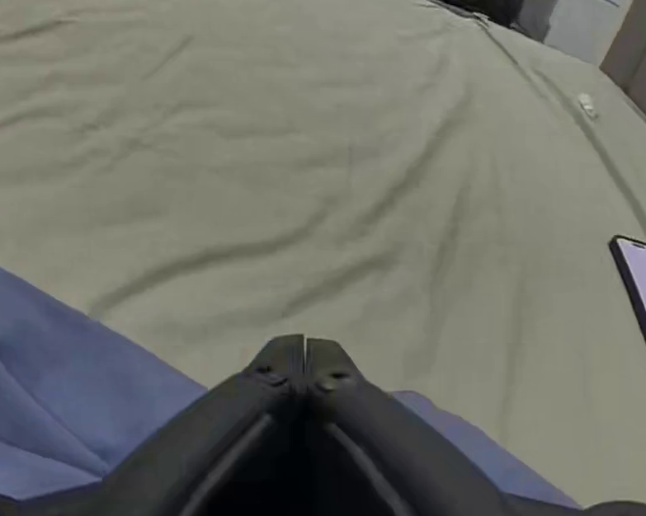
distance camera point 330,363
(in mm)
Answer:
Point 330,363 sits about 101 mm away.
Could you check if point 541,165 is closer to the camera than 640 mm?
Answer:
yes
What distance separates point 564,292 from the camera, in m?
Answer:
Its depth is about 0.369 m.
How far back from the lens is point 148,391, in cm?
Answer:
20.3 cm.
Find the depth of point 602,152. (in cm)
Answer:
Looks like 60.3 cm.
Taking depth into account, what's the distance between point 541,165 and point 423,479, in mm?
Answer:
About 522 mm.
